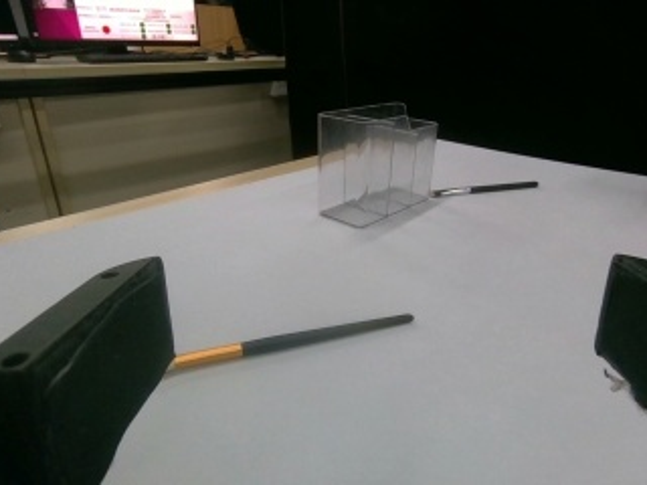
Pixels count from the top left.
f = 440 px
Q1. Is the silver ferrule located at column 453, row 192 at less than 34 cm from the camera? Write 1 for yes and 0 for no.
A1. 0

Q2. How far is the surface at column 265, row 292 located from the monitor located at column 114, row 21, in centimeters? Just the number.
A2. 177.2

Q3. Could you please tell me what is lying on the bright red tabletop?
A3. The tabletop is actually white; brushes and a clear container are on it.

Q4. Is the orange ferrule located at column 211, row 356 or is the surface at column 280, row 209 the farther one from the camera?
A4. surface at column 280, row 209

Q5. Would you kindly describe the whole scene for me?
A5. A white tabletop holds a clear plastic container and two slender brushes, one nearer the camera and one beside the container. Dark gripper fingers show at the left and right edges. In the background, a lit screen sits on another desk.

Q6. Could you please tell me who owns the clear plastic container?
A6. Sorry, the photo can't show that.

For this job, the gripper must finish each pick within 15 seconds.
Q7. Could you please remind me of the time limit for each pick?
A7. 15 seconds.

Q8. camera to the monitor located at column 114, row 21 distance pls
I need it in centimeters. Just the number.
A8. 167.2

